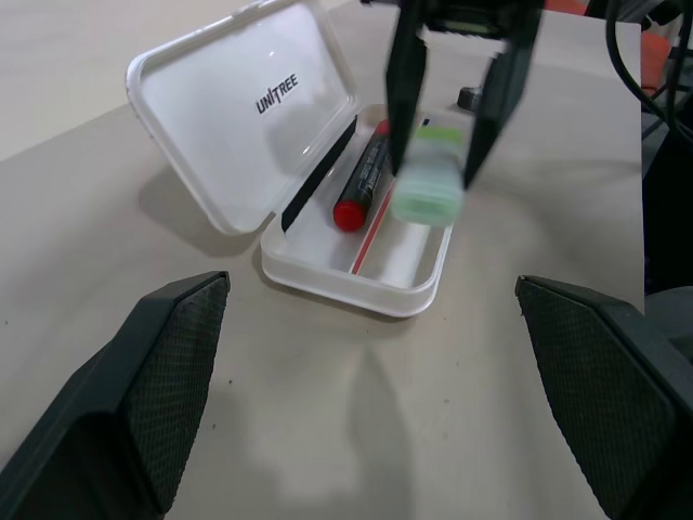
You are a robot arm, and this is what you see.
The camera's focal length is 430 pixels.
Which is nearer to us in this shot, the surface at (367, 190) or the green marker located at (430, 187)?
The green marker located at (430, 187)
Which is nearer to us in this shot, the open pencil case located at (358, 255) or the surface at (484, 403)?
The surface at (484, 403)
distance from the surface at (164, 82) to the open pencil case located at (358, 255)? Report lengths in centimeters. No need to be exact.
11 cm
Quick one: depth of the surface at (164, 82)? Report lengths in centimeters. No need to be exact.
18 cm
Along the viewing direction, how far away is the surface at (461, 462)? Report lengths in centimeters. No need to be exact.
15 cm
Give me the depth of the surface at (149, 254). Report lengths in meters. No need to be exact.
0.22 m
